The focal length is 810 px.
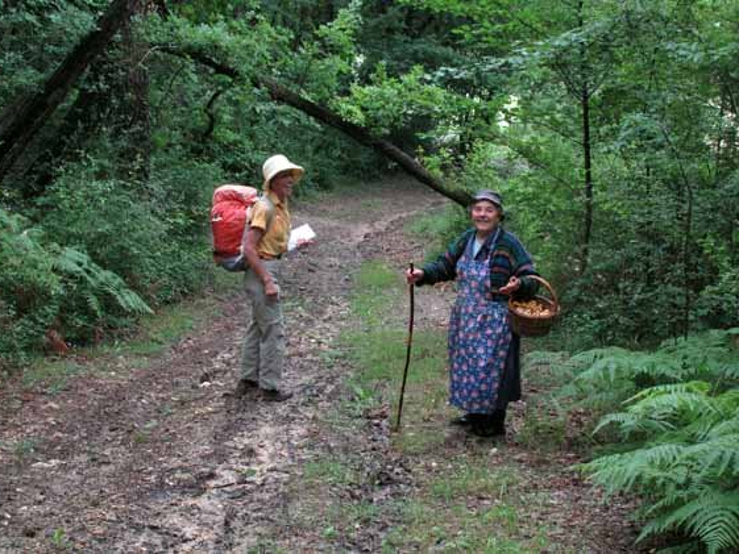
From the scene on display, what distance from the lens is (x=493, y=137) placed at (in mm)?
10213

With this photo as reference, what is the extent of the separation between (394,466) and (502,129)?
536 centimetres

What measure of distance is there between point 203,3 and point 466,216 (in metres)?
6.50

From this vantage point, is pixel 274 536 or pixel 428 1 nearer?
pixel 274 536

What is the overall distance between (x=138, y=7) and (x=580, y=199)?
6.72m

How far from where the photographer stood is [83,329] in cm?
971

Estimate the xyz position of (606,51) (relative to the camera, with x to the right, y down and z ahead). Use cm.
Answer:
(248, -235, 841)

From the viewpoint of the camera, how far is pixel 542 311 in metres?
6.43

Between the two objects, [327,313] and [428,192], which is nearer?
[327,313]

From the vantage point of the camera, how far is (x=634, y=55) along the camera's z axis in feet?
26.6

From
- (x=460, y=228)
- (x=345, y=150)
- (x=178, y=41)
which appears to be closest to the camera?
(x=178, y=41)

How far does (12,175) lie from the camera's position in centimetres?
1193

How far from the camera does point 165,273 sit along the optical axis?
12.1 m

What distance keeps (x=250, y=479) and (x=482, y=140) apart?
243 inches

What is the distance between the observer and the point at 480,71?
30.7ft

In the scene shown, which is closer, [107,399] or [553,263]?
[107,399]

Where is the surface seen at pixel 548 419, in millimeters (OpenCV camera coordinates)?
(1533, 1217, 6889)

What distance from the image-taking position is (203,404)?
311 inches

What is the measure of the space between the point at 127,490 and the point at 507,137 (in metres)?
6.40

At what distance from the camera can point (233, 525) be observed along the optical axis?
5262 mm

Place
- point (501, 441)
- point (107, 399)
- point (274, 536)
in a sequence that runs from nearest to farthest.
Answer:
point (274, 536) → point (501, 441) → point (107, 399)

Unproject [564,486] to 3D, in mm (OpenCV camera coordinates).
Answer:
(1400, 1504, 5781)

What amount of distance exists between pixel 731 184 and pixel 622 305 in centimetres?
177
